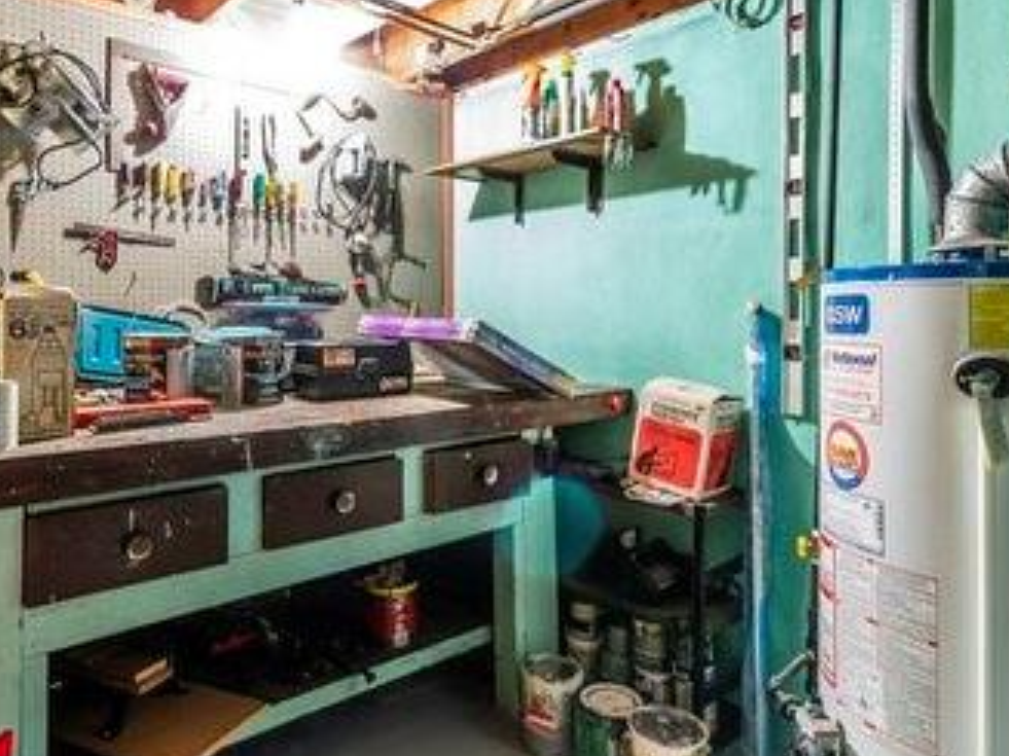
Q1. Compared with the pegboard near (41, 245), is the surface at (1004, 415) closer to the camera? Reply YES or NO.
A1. YES

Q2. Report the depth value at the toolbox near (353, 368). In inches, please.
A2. The toolbox near (353, 368) appears at a camera distance of 101 in.

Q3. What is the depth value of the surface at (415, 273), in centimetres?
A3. Relative to the camera, the surface at (415, 273) sits at a depth of 377 cm.

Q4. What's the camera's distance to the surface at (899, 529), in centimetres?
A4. The z-distance from the camera to the surface at (899, 529) is 177 cm.

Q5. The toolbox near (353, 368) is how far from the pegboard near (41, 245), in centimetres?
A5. From the pegboard near (41, 245) to the toolbox near (353, 368) it is 113 cm.

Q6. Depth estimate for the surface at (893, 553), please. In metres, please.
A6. Seen from the camera, the surface at (893, 553) lies at a depth of 1.78 m.

